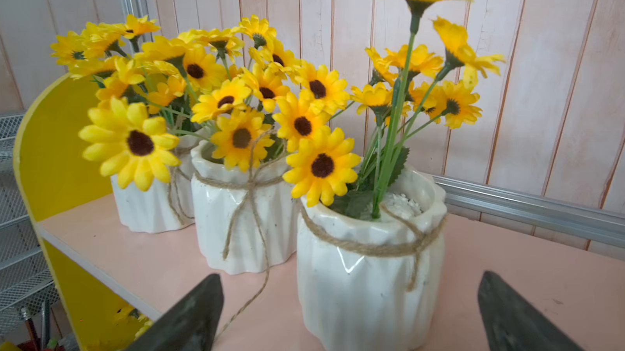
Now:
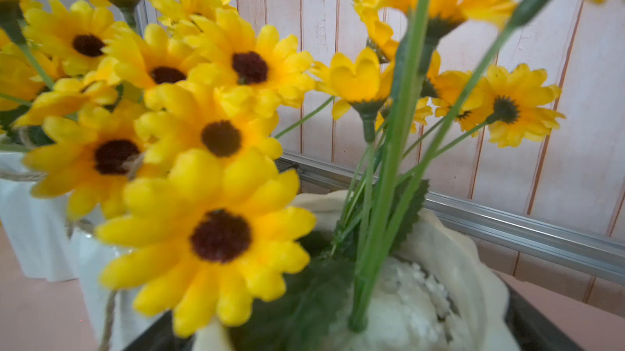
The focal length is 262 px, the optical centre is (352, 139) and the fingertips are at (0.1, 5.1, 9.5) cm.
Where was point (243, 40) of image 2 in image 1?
[312, 74]
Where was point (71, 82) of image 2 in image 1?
[207, 96]
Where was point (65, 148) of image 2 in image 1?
[225, 133]
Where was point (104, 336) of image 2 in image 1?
[226, 243]
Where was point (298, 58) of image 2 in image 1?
[339, 83]
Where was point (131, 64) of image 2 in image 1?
[251, 89]
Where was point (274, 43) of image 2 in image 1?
[325, 74]
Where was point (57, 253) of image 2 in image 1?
[158, 213]
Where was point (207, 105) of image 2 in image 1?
[296, 108]
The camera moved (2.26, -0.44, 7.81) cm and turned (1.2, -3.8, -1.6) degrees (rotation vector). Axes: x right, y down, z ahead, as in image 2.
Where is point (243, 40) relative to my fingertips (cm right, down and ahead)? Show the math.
In image 1: (312, 74)
Lens distortion: small
Corrected for the turn = (312, 74) rotated by (-1.2, 3.8, 1.6) degrees = (332, 79)
Parallax in x = 332 - 243 = 89 px
Pixels from centre = 332 - 352 = -20 px
Depth = (focal length * move right - pixels from centre * move ahead) / parallax = (262 * 2.26 - (-20) * 7.81) / 89 = (592.12 - (-156.2)) / 89 = 748.32 / 89 = 8.4 cm
Right of the camera ≈ -3.5 cm
Down from the camera ≈ -2.9 cm
From the fingertips = (right, down, depth) - fingertips = (-3.5, -2.9, 8.4) - (0.1, 5.1, 9.5) = (-3.6, -8.0, -1.1) cm
Would closing now pinch that exact spot? no
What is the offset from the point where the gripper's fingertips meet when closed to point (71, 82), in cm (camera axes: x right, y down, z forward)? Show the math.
In image 1: (207, 96)
Lens distortion: small
Corrected for the turn = (207, 96) rotated by (-1.2, 3.8, 1.6) degrees = (230, 99)
Parallax in x = 230 - 71 = 159 px
Pixels from centre = 230 - 352 = -122 px
Depth = (focal length * move right - pixels from centre * move ahead) / parallax = (262 * 2.26 - (-122) * 7.81) / 159 = (592.12 - (-952.82)) / 159 = 1544.94 / 159 = 9.7 cm
Right of the camera = (x - centre x) * depth / focal length = (71 - 352) * 9.7 / 262 = -10.4 cm
Down from the camera = (y - centre y) * depth / focal length = (82 - 139) * 9.7 / 262 = -2.1 cm
From the fingertips = (right, down, depth) - fingertips = (-10.4, -2.1, 9.7) - (0.1, 5.1, 9.5) = (-10.5, -7.2, 0.2) cm
Would closing now pinch that exact spot? no
